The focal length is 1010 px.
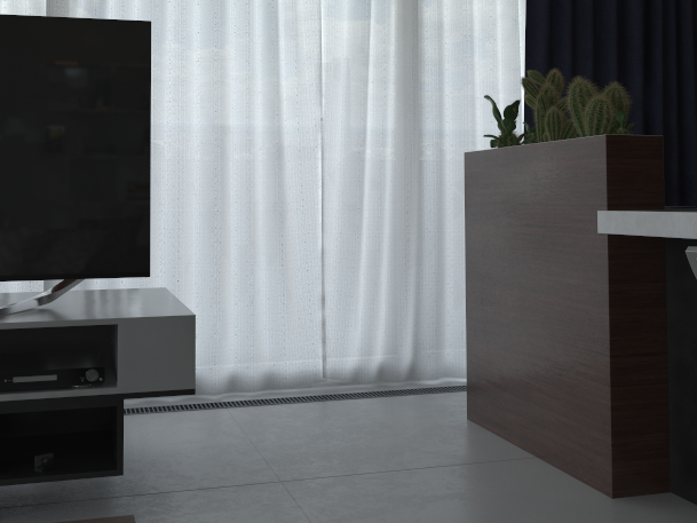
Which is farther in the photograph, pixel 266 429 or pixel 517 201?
pixel 266 429

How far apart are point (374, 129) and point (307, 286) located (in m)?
0.73

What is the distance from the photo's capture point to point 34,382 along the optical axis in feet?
8.36

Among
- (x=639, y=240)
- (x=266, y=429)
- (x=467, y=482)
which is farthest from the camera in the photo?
(x=266, y=429)

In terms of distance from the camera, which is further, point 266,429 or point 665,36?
point 665,36

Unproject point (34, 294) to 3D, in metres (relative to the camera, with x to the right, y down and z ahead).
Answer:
(-0.98, 0.10, 3.26)

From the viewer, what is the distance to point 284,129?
4.24 metres

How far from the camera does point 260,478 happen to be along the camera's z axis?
299 centimetres

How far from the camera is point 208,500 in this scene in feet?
9.15

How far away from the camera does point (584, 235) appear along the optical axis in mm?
2808

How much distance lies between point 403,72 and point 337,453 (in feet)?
5.92

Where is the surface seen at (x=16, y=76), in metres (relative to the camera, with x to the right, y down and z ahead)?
(-0.88, -0.49, 2.68)

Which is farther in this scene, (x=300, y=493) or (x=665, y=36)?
(x=665, y=36)

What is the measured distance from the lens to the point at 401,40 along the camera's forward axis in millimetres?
4349

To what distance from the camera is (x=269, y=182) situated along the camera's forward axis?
13.8ft

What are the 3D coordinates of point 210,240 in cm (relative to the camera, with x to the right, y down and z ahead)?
(-56, -9, 415)

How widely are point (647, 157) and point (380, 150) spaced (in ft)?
5.79

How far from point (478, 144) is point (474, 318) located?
1143mm

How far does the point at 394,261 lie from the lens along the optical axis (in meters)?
4.39

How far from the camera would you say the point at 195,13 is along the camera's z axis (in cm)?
414

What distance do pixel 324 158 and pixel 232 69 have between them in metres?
0.53

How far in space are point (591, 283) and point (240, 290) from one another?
182 cm

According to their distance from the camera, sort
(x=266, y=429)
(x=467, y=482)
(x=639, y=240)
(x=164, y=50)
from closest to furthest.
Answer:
1. (x=639, y=240)
2. (x=467, y=482)
3. (x=266, y=429)
4. (x=164, y=50)
